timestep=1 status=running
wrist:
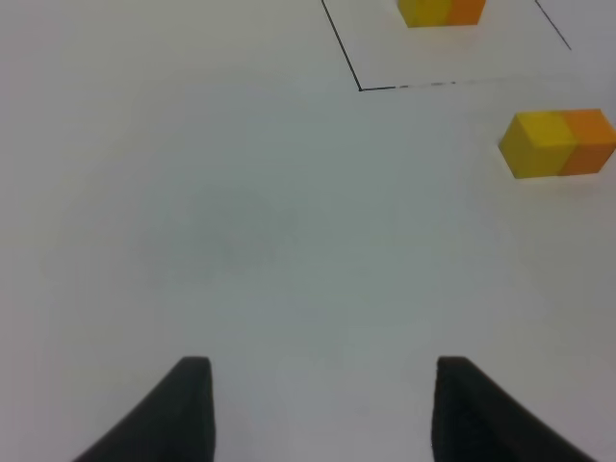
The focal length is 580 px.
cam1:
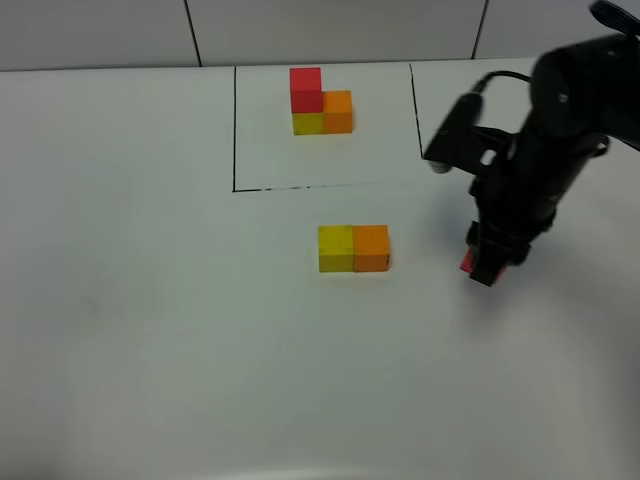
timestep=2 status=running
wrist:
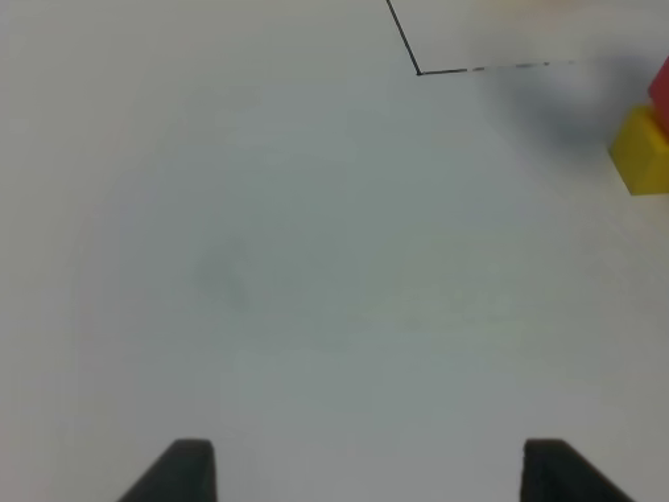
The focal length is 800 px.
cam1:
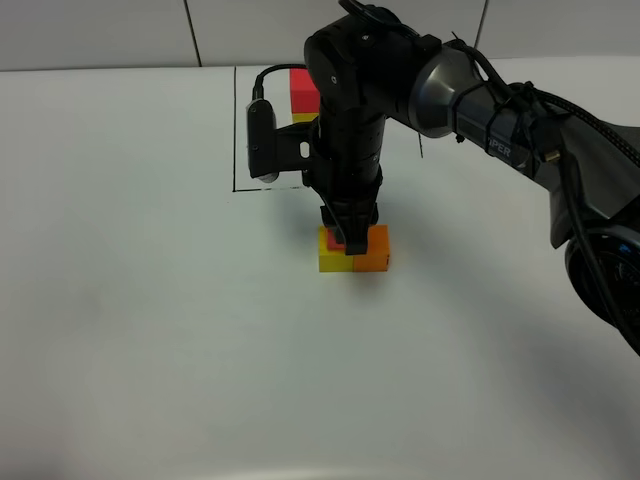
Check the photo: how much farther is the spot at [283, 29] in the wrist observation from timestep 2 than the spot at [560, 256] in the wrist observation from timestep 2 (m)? 0.112 meters.
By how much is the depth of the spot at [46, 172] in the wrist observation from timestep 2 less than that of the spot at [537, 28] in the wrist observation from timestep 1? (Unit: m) 0.136 meters.
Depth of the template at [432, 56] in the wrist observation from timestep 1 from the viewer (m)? 0.575 meters.
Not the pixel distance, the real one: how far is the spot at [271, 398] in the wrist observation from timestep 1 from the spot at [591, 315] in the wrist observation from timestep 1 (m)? 0.228 meters.
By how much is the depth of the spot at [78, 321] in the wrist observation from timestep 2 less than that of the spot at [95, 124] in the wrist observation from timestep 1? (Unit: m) 0.084 meters.
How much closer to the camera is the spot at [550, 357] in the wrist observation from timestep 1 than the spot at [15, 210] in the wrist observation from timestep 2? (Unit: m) 0.067 meters.
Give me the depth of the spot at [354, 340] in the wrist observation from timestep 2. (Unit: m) 0.412 meters.
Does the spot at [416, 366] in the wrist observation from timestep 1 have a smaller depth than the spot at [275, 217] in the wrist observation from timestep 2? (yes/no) Yes.
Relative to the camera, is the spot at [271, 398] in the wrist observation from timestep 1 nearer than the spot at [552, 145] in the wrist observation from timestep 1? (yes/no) Yes.
